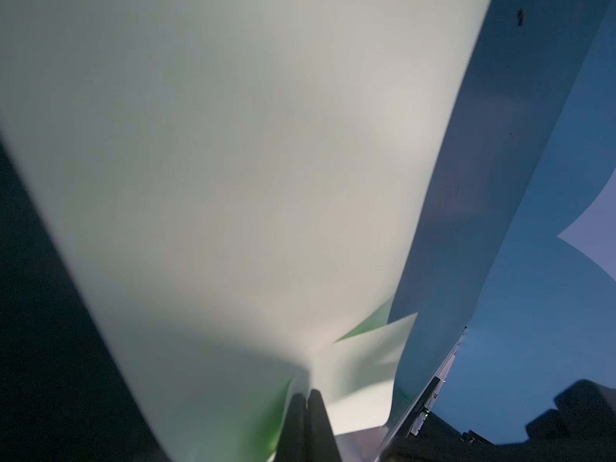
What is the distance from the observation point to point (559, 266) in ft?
1.539

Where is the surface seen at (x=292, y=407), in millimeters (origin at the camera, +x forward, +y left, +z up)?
(80, 5, -53)

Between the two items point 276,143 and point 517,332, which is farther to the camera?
point 517,332

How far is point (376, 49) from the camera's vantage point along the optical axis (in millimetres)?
52

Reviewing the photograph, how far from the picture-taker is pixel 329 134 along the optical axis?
0.051m

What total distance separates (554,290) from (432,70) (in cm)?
61.0

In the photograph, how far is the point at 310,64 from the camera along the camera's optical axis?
0.044 meters

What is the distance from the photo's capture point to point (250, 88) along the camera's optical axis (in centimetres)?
4.0

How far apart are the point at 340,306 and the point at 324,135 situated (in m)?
0.059

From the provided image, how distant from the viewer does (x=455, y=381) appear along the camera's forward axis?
24.83 inches

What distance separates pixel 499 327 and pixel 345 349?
611mm

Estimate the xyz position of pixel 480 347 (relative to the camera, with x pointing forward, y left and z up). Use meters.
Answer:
(0.580, -0.395, -0.249)

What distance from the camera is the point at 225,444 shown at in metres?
0.070

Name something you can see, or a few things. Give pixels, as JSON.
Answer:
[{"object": "sheet", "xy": [221, 179]}]

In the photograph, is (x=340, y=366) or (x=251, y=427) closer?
(x=251, y=427)

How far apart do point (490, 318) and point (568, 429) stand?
1.762 ft

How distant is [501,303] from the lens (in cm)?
53.7

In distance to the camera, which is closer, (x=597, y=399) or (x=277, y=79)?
(x=277, y=79)
